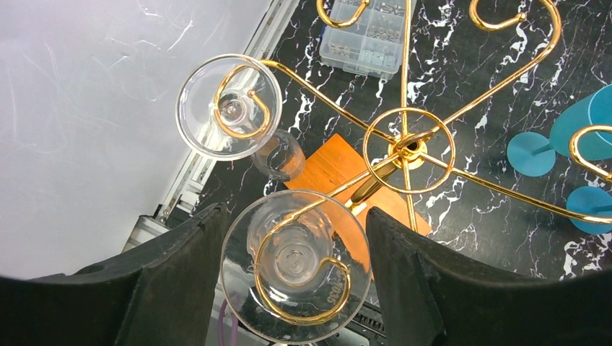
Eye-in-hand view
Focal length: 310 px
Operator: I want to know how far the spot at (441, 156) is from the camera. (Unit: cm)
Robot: 51.1 cm
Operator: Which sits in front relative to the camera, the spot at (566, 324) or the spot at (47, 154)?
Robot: the spot at (566, 324)
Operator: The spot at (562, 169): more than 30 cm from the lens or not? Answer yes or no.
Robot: yes
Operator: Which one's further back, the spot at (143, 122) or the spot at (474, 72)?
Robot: the spot at (474, 72)
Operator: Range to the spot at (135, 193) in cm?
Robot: 48.4 cm
